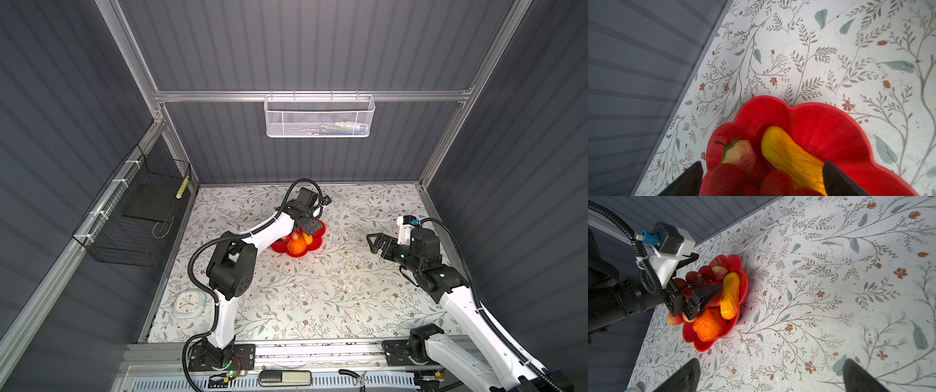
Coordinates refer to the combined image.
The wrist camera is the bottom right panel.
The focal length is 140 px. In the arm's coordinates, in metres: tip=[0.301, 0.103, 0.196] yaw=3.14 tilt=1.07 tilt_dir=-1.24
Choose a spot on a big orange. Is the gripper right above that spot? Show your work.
Big orange: at (709, 327)
Spot straight below the gripper: (830, 367)
Gap right in the picture ~ -0.242 m
Gap up in the picture ~ 0.082 m
Picture right, in the arm's axes = (cos(yaw), sin(yaw)) = (cos(3.14), sin(3.14)) = (-1.000, 0.002)
Picture up, in the arm's axes = (-sin(yaw), cos(yaw)) = (-0.002, -1.000)
Move = gap right * picture right + gap up * picture up = -0.242 * (-1.000, 0.002) + 0.082 * (-0.002, -1.000) = (0.242, -0.082) m
Target = tip + move = (0.301, 0.103) + (0.242, -0.082) = (0.543, 0.021) m
Distance to move = sqrt(0.242**2 + (-0.082)**2) = 0.256 m
Lined up (within 0.02 m)? 0.256 >= 0.02, so no
